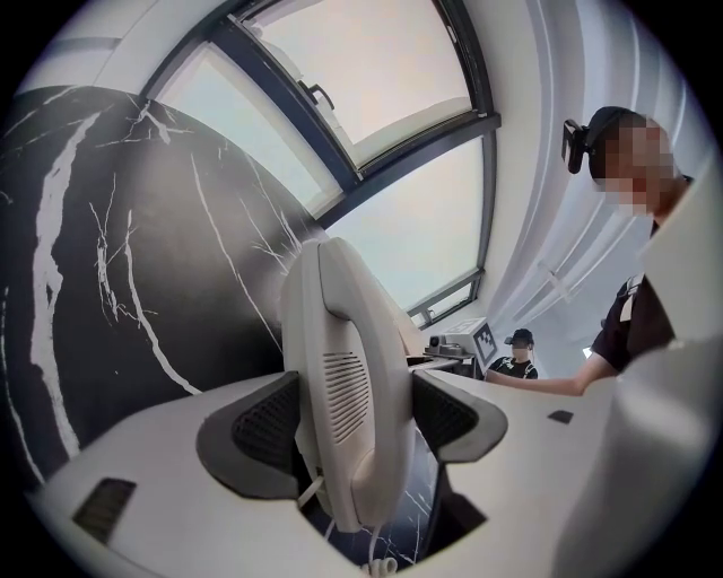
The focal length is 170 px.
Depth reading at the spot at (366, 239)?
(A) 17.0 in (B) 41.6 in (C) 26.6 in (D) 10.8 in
(B)
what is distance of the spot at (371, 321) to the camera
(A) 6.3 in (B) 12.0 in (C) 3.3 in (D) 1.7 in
(C)
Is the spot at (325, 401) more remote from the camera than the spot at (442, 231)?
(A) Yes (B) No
(B)
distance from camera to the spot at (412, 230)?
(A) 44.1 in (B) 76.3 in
(A)
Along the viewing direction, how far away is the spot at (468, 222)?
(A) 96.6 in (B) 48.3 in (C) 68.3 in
(B)
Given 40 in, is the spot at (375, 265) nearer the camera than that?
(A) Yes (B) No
(B)
